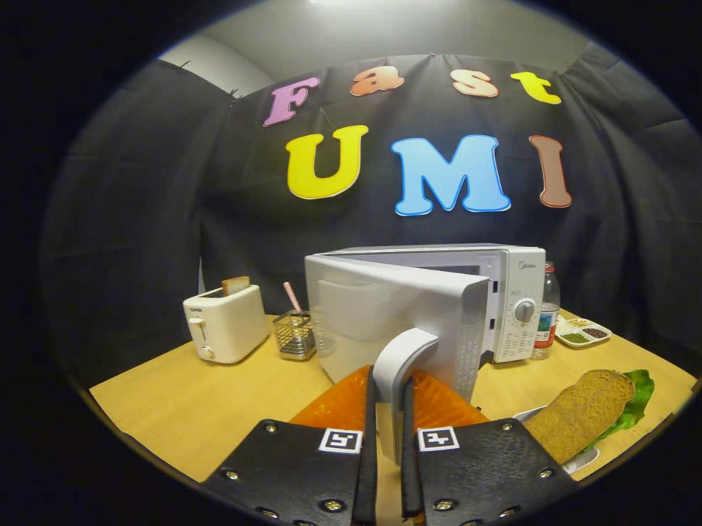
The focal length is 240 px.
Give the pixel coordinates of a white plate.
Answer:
[577,460]

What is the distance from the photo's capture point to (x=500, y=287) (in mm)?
327

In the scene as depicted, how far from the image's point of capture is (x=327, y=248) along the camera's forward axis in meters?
0.754

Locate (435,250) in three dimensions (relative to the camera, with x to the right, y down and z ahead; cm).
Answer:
(12.9, -2.2, 35.3)

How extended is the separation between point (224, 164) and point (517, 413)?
125.1cm

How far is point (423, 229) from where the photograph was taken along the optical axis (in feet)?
2.153

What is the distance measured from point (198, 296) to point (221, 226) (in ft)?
1.577

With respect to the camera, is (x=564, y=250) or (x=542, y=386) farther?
(x=564, y=250)

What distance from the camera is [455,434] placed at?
5.4cm

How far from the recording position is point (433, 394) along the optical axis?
91 mm

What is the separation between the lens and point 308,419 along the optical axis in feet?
0.251

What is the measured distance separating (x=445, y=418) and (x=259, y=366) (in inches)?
18.61

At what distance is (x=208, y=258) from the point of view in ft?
2.873

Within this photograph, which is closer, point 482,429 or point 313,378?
point 482,429

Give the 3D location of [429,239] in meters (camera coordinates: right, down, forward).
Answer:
(0.221, -0.079, 0.653)

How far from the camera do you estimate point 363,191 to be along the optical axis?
700 mm

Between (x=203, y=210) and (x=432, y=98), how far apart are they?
1.024 m

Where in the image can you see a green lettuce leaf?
[639, 399]

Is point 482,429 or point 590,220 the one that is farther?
point 590,220
